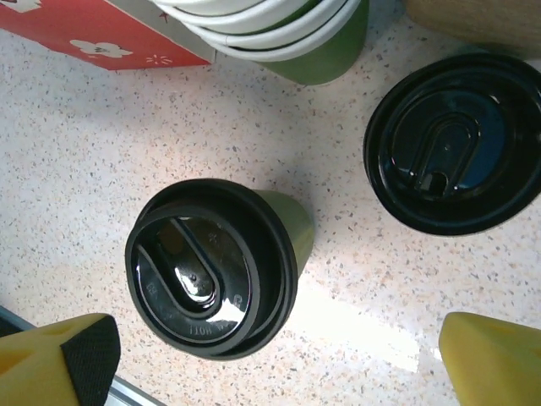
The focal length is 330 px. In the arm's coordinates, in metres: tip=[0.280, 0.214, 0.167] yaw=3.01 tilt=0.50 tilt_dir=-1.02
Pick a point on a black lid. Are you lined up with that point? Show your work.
Black lid: pixel (210, 269)
Going straight down, the gripper lands at: (346, 237)
Error right in the image ≈ -0.043 m
Error up in the image ≈ 0.004 m
Image right, in the arm's axes = (cos(yaw), sin(yaw)) = (cos(3.01), sin(3.01)) = (-0.991, 0.131)
Image up, in the arm's axes = (-sin(yaw), cos(yaw)) = (-0.131, -0.991)
Move = error right · image right + error up · image up = -0.043 · (-0.991, 0.131) + 0.004 · (-0.131, -0.991) = (0.042, -0.010) m
New position = tip + move = (0.280, 0.214) + (0.042, -0.010) = (0.322, 0.204) m
Length of the move = √(0.042² + (-0.010)²) = 0.043 m
Lined up (within 0.02 m)? 0.043 ≥ 0.02, so no
